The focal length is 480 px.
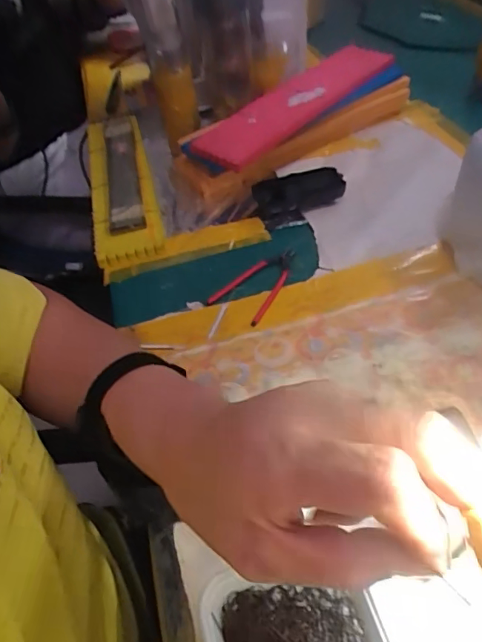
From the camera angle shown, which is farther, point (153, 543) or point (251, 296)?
point (251, 296)

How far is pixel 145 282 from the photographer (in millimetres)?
561

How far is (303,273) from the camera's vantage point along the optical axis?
1.784ft

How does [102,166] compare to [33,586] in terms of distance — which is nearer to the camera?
[33,586]

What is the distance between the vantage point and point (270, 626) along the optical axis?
30.3 cm

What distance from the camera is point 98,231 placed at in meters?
0.602

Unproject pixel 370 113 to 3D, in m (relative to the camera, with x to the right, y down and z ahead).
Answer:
(0.221, -0.355, 0.826)

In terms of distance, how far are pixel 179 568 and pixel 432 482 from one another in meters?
0.239

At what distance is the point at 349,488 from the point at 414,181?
0.615 meters

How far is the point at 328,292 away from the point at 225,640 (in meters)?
0.332

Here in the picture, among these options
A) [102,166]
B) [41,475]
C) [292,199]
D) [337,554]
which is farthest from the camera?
[102,166]

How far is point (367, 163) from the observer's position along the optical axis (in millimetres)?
721

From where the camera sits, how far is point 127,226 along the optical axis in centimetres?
60.8

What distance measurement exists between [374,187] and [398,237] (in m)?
0.118

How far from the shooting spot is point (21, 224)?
1.120m

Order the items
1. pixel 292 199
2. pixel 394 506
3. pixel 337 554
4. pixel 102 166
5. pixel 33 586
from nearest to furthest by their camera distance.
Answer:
pixel 394 506, pixel 337 554, pixel 33 586, pixel 292 199, pixel 102 166

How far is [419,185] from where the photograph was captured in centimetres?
67.2

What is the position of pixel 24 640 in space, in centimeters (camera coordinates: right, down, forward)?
(-11.6, 17.2, 26.0)

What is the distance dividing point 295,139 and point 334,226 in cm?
19.0

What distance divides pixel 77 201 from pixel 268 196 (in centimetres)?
55.4

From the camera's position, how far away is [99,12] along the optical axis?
3.589ft

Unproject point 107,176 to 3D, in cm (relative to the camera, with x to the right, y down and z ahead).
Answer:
(-19.4, -21.0, 70.1)

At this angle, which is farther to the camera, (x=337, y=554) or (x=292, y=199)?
(x=292, y=199)
